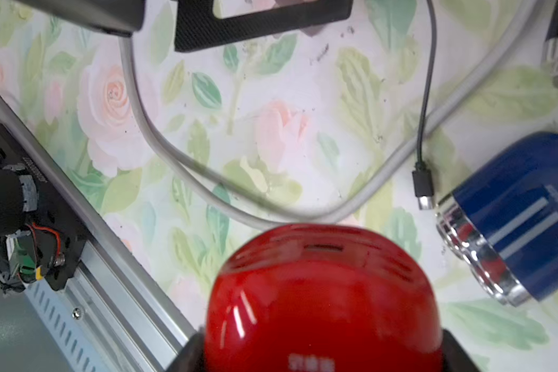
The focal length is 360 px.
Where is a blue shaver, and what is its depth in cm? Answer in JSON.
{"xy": [542, 212], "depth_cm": 14.8}
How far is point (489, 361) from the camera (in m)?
0.184
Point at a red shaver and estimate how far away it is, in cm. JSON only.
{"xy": [324, 322], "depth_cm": 7.1}
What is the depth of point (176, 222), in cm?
28.4
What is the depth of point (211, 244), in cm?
26.7
